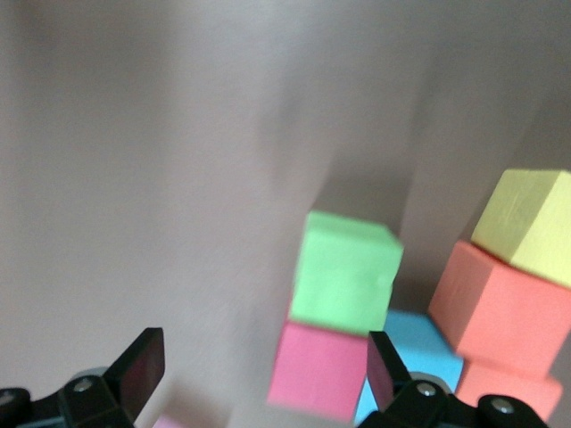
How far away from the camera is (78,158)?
0.265m

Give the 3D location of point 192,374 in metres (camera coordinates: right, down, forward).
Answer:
(-0.083, 0.136, 0.297)

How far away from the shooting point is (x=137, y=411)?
0.125 metres

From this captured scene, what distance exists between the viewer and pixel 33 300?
0.291 meters

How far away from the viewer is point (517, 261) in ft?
0.662

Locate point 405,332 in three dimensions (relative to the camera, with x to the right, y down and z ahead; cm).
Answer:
(8.3, 8.1, 24.5)

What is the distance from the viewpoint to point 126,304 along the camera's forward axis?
0.943 feet

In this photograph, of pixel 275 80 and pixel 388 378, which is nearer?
pixel 388 378

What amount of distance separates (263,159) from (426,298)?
0.551 ft

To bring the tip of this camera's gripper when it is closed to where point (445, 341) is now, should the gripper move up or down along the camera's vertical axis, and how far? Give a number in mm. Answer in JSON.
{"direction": "down", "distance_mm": 25}

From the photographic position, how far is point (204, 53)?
24.6 centimetres

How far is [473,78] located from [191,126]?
20.4cm

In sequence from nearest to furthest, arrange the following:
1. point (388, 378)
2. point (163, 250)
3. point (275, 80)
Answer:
point (388, 378) → point (275, 80) → point (163, 250)

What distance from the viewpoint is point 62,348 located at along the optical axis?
29.8 cm

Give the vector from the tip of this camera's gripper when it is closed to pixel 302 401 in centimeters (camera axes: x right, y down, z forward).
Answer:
(2.0, 6.2, 6.8)

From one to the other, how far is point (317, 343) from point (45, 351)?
247mm

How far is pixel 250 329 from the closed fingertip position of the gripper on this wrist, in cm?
12.7

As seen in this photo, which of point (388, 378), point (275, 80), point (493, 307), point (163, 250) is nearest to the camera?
point (388, 378)

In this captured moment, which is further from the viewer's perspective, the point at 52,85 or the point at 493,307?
the point at 52,85

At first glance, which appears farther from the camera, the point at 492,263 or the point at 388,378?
the point at 492,263

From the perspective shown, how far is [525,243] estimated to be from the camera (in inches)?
7.86

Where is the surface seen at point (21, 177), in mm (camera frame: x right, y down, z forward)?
(-210, -32, 271)

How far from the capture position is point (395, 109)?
0.247m

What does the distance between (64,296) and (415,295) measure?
28.9 cm

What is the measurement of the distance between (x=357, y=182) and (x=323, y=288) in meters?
0.088

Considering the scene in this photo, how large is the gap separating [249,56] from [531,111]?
0.203m

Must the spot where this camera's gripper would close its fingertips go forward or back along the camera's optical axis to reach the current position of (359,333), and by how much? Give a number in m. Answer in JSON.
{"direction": "forward", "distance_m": 0.055}
